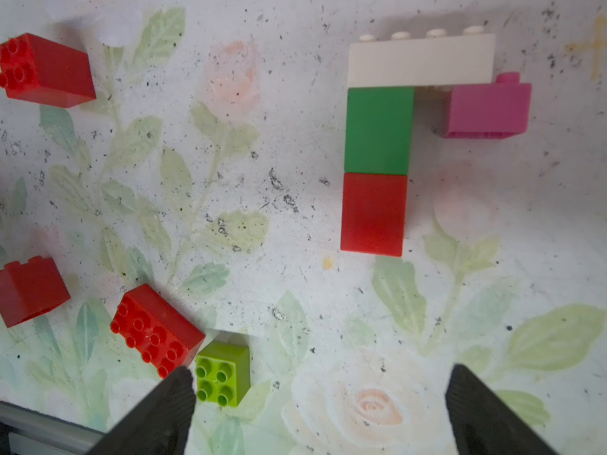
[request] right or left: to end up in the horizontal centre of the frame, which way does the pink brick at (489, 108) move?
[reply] Left.
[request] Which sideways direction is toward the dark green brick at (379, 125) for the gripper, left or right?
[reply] Right.
